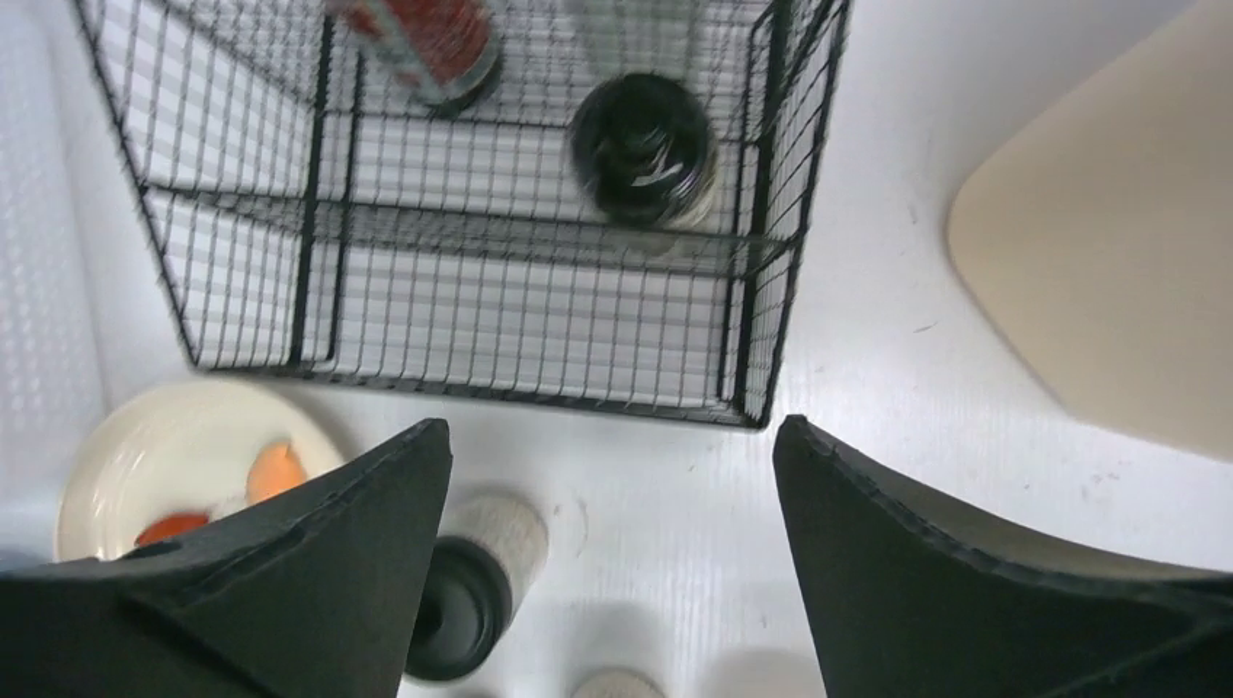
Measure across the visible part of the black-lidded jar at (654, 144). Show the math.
Real size ≈ 5.3 cm
Edges: (579, 182), (708, 118)
Apparent size = √((708 − 579)² + (182 − 118)²) = 144 px
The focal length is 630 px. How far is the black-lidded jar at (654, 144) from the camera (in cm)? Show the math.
Depth = focal length × real size ÷ apparent size = 630 × 5.3 ÷ 144 = 23.2 cm
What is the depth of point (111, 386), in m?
0.405
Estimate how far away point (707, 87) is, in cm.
36.9
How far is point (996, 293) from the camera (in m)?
0.333
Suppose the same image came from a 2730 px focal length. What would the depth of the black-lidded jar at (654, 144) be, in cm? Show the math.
Depth = focal length × real size ÷ apparent size = 2730 × 5.3 ÷ 144 = 100.5 cm
